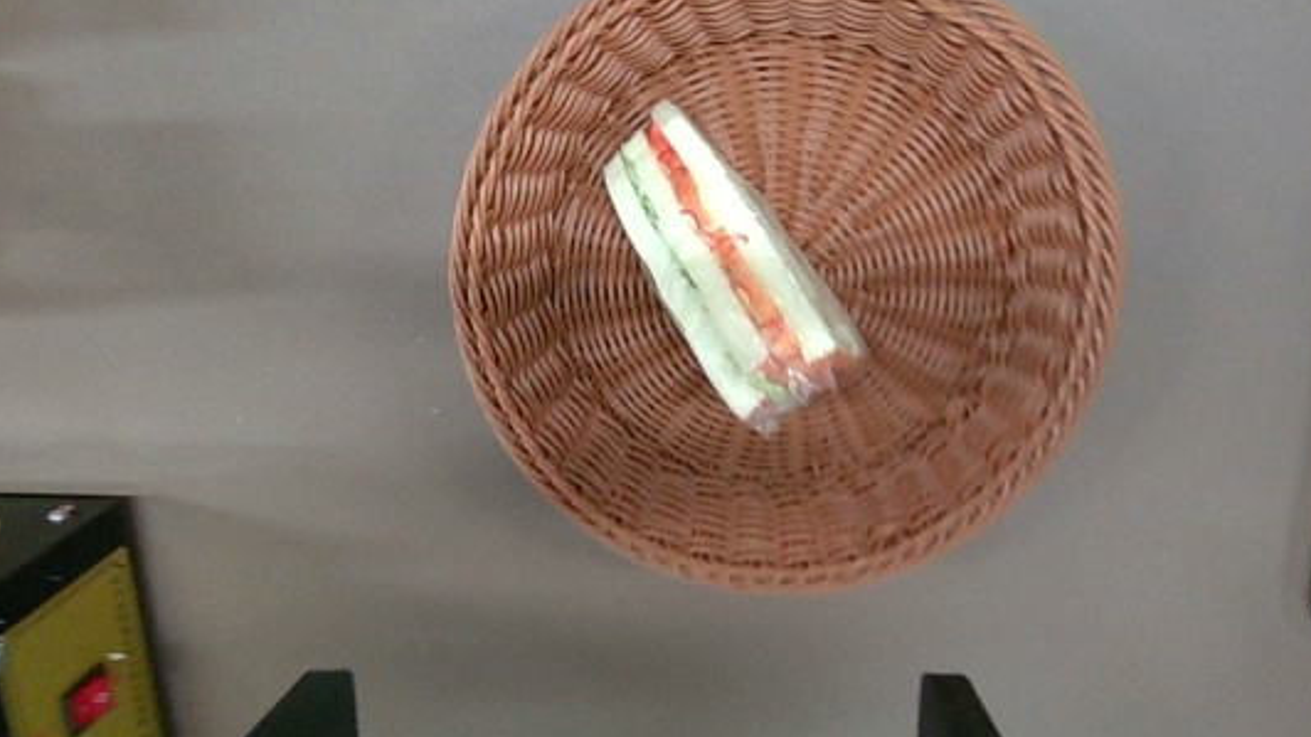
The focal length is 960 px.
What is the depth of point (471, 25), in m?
0.442
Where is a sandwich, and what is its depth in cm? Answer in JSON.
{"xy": [728, 269], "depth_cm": 37.2}
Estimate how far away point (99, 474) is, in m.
0.511
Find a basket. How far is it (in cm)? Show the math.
Pixel: (982, 146)
Edges: (551, 496), (1022, 26)
Size in the image = √((1022 − 551)² + (496 − 26)²) = 665 px
Actual size ≈ 29.1 cm
Depth = focal length × actual size ÷ size in the image = 960 × 29.1 ÷ 665 = 42.0 cm
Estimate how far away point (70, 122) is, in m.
0.458
